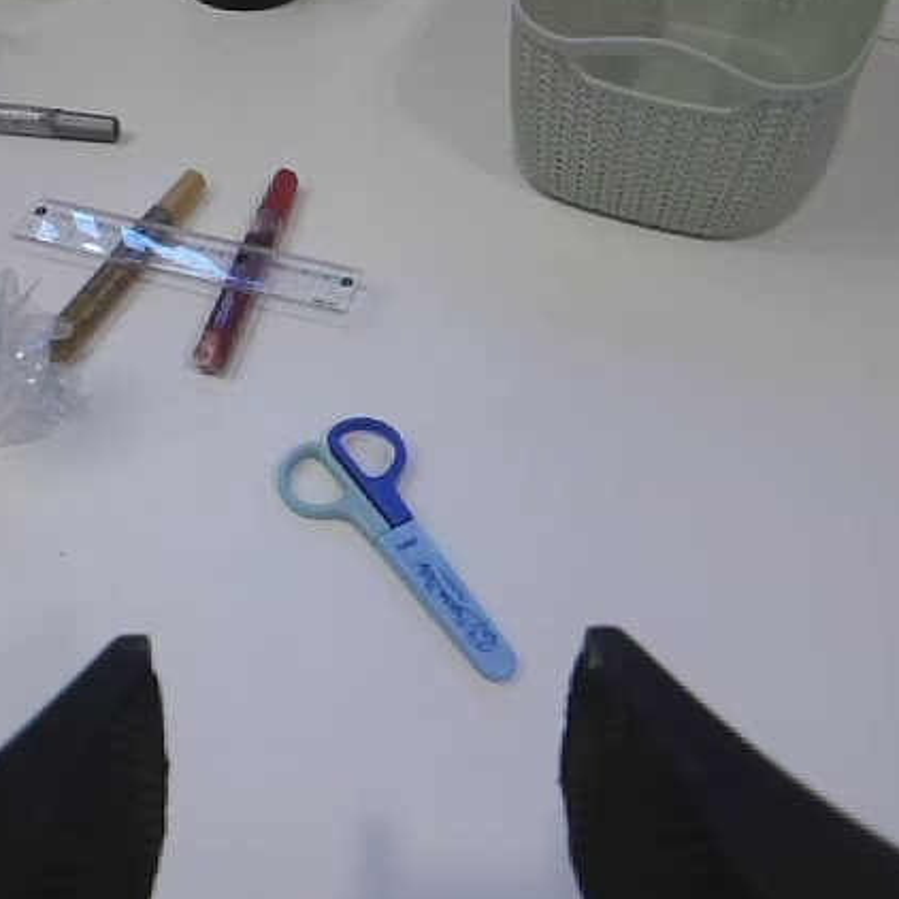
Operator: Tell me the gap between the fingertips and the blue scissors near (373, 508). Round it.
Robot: about 11 in
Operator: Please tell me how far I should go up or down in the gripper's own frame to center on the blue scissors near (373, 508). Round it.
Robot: down 4 in
